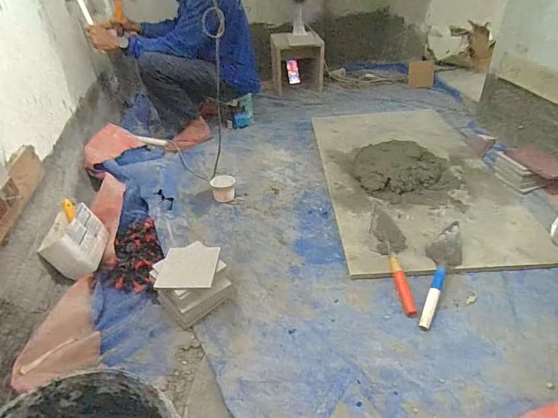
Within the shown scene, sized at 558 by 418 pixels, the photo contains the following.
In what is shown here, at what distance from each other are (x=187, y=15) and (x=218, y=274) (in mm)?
1237

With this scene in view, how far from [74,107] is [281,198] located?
88.8 centimetres

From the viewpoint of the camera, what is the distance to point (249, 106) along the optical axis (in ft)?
6.255

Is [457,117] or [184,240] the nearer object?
[184,240]

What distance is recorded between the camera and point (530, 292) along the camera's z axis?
102.2cm

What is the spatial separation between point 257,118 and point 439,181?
1.057 m

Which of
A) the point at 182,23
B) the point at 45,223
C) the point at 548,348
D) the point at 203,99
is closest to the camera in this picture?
the point at 548,348

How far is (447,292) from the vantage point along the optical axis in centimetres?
102.6

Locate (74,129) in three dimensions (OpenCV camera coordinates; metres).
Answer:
(-0.793, -0.308, 1.417)

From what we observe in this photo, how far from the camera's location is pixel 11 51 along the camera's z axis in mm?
1075

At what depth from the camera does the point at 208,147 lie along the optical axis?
1.821 metres

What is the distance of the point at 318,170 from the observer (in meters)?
1.563

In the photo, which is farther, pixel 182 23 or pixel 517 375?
pixel 182 23

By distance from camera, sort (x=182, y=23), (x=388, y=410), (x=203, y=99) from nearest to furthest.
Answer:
(x=388, y=410)
(x=182, y=23)
(x=203, y=99)

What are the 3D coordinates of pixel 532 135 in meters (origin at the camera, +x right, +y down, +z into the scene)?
(0.981, -0.284, 1.419)

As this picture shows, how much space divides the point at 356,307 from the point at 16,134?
1.072 m

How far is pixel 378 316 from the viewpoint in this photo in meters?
0.985

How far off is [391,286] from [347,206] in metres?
0.361

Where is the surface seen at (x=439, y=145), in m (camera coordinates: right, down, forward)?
(0.698, -0.276, 1.591)

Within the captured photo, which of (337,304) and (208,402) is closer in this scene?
(208,402)

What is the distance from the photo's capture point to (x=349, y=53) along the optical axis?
2.403 m

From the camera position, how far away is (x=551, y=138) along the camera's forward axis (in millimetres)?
1323

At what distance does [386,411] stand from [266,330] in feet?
1.102
